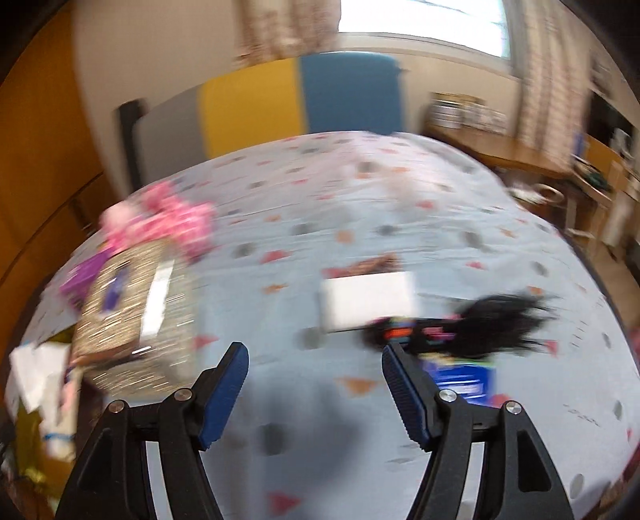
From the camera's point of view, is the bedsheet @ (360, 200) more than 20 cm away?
yes
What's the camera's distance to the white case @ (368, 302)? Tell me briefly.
25.4 cm from the camera.
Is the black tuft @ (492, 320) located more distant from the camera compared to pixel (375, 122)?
no
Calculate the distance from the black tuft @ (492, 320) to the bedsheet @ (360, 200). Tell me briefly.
roughly 29.4 cm
